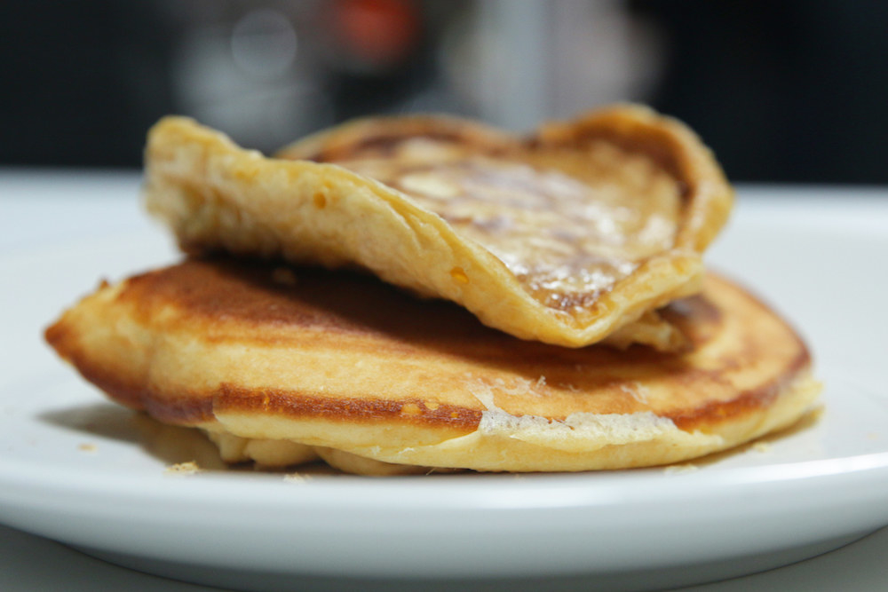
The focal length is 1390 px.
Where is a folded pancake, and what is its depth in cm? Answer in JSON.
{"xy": [424, 376], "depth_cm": 19.0}
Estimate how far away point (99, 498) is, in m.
0.153
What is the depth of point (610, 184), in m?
0.254
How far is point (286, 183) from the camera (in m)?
0.198
